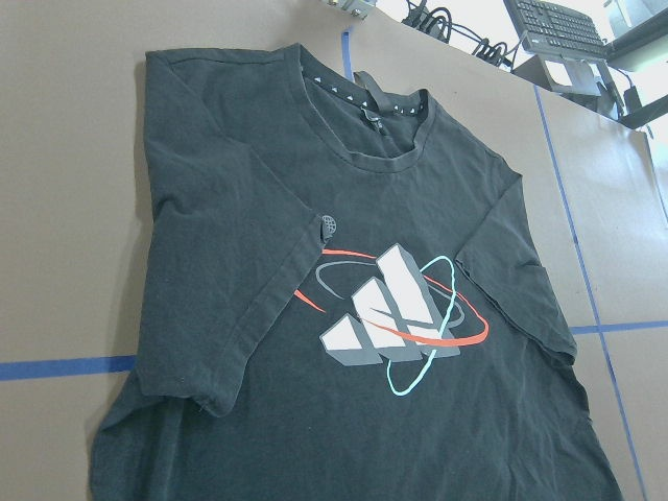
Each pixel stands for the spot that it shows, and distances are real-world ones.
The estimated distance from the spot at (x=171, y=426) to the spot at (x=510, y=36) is one thousand fifty millimetres.
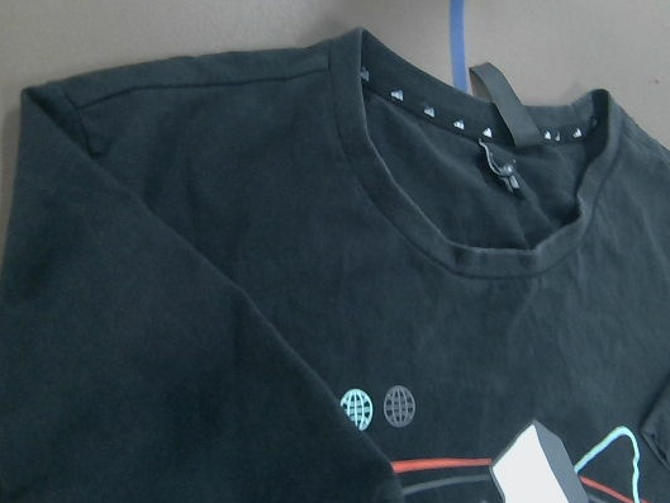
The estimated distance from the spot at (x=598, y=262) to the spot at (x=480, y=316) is one hundred millimetres.
